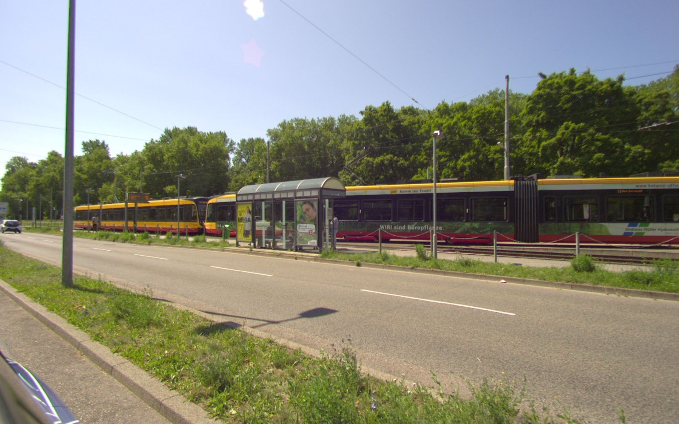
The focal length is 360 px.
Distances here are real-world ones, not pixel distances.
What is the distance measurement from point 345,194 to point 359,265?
4120mm

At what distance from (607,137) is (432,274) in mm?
32512

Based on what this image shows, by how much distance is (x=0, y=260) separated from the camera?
12000 millimetres

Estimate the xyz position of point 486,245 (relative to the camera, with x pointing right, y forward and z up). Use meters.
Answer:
(7.76, 19.49, -1.74)

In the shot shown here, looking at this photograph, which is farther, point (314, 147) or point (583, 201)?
point (314, 147)

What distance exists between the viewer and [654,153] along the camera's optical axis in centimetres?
3486

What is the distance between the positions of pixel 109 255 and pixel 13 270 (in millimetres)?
6183

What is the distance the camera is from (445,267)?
10.5 m

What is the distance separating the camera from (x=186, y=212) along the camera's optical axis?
1283 inches

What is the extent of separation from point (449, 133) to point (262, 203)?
91.4 feet

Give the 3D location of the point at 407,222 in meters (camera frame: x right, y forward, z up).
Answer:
(3.78, 20.32, -0.58)

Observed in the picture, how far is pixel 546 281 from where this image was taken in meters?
8.70

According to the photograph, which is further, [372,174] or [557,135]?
[372,174]

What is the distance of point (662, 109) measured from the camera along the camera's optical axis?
1340 inches

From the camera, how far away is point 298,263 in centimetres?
1304

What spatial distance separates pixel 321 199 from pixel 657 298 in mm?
9992

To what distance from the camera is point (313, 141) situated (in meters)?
79.1

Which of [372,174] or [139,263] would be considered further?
[372,174]

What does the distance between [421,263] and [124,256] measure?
1218 centimetres

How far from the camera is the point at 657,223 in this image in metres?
16.9

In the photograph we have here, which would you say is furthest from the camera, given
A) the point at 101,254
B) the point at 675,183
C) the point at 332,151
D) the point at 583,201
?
the point at 332,151

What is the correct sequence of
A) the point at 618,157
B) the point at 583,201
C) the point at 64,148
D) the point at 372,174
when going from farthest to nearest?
the point at 372,174 > the point at 618,157 > the point at 583,201 > the point at 64,148

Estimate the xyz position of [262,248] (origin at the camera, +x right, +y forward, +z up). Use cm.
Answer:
(-352, 1659, -161)
